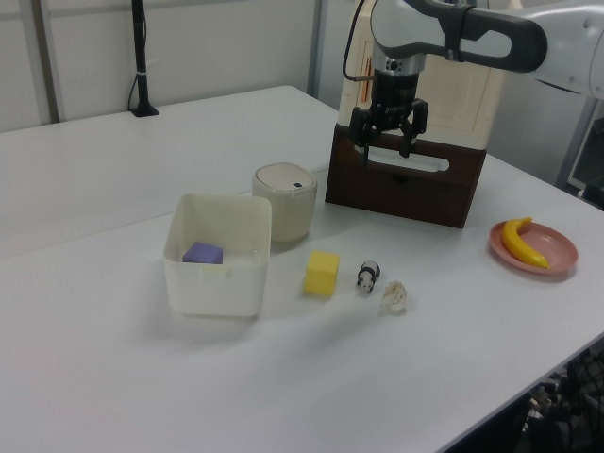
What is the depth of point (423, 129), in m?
1.031
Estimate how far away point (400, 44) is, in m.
0.768
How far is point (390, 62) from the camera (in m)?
0.907
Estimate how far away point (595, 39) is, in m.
0.621
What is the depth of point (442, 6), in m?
0.725
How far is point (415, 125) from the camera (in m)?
1.042
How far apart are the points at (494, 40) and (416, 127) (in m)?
0.365
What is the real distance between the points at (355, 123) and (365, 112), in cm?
2.7
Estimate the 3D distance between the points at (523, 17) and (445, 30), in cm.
9.3
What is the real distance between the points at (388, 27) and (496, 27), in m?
0.150
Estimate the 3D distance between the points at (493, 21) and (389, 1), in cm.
14.8
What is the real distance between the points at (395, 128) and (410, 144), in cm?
5.2
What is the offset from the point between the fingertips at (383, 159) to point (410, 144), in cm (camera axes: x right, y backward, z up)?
4.7, 0.4, 2.5
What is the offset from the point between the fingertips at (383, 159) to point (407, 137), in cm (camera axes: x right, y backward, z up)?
4.2, 0.3, 3.9
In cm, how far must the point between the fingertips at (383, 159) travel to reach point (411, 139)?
6.2
